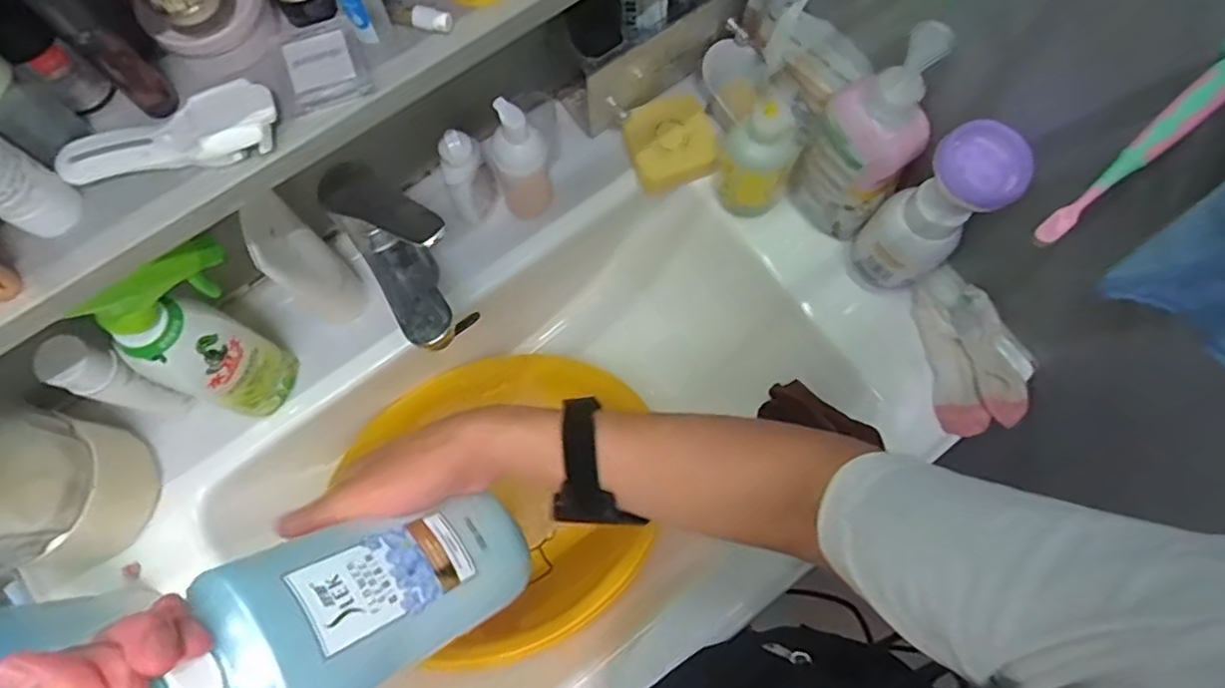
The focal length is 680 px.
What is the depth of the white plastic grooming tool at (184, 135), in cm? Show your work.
Edge pixels: (55, 172), (276, 106)
True size parallel to the image plane: about 11.0 cm
Size in pixels = sqrt((276 - 55)^2 + (172 - 106)^2) = 231 px
Distance = focal length * true size / size in pixels = 680 * 11.0 / 231 = 32.4 cm
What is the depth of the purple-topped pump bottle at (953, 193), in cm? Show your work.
Edge pixels: (855, 273), (1019, 133)
True size parallel to the image plane: about 17.9 cm
Size in pixels = sqrt((1019 - 855)^2 + (273 - 133)^2) = 216 px
Distance = focal length * true size / size in pixels = 680 * 17.9 / 216 = 56.4 cm
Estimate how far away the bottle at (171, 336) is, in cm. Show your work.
Edge pixels: (157, 259), (266, 416)
True size parallel to the image plane: about 14.3 cm
Size in pixels = sqrt((266 - 157)^2 + (416 - 259)^2) = 191 px
Distance = focal length * true size / size in pixels = 680 * 14.3 / 191 = 50.9 cm
